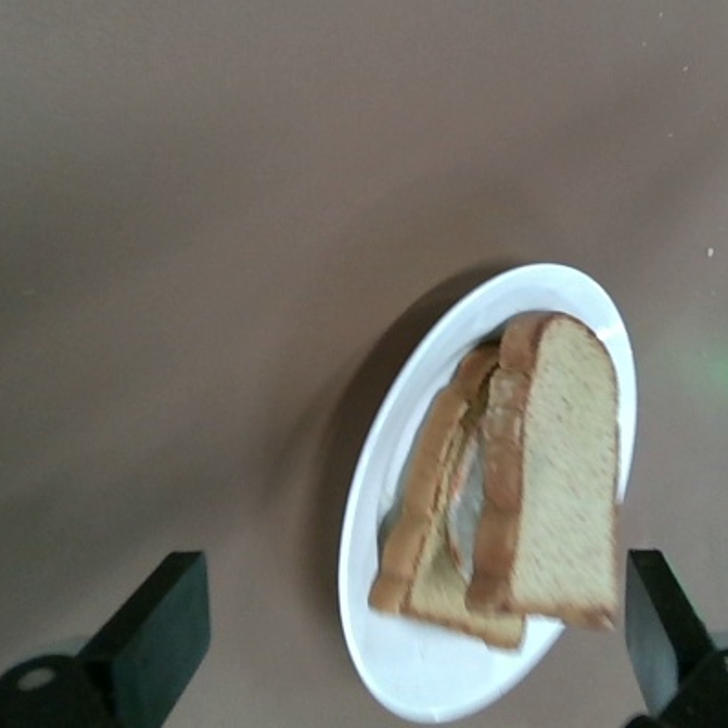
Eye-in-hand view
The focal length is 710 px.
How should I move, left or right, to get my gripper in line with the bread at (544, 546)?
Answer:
Right, that's it.
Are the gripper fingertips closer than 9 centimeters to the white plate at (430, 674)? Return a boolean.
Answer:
false
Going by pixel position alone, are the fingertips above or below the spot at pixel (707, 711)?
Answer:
In the image, the fingertips are above the spot at pixel (707, 711).
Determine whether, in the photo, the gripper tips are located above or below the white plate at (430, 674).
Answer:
The gripper tips appear above the white plate at (430, 674) in the photo.
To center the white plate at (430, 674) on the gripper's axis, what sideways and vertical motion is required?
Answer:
You'd move 0.5 centimeters to the left and 13.0 centimeters down.
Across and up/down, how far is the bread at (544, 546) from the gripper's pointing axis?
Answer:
In the gripper frame, pointing the fingers straight at the bread at (544, 546) calls for a shift of 4.5 centimeters to the right and 5.7 centimeters down.
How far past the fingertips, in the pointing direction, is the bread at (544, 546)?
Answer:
13.7 centimeters.
